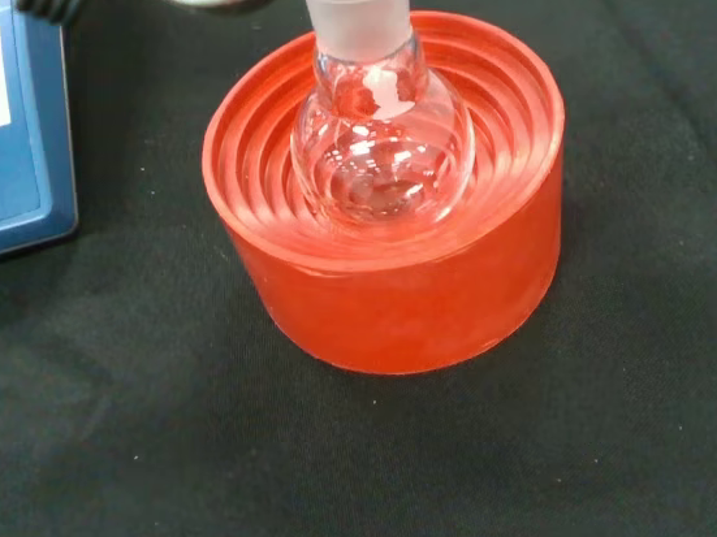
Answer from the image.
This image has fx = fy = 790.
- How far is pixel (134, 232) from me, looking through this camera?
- Depth: 0.26 m.
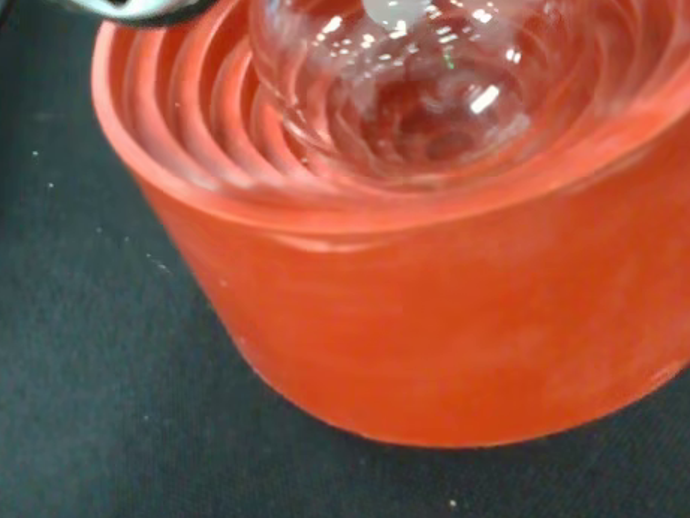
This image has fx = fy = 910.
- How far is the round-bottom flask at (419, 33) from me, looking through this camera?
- Depth: 0.12 m.
